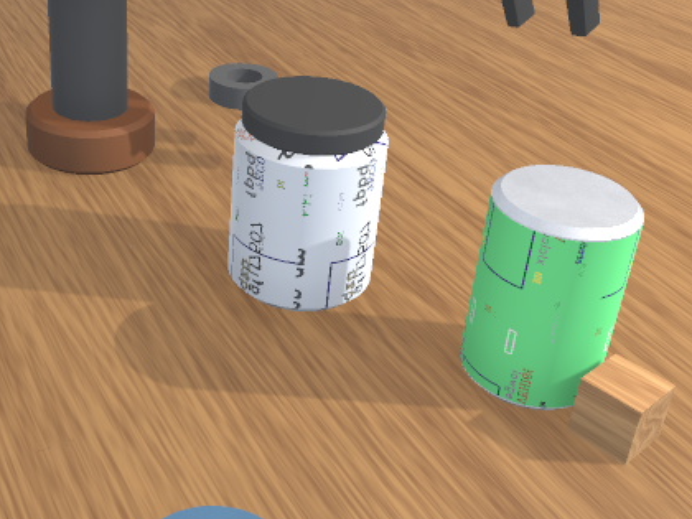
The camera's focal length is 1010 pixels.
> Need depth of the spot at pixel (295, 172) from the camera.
541 mm.
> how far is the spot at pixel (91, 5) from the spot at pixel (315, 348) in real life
286 mm.
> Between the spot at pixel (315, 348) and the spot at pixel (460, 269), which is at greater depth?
The spot at pixel (460, 269).
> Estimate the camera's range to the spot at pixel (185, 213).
679 mm.
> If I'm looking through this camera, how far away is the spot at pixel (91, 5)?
663 mm.
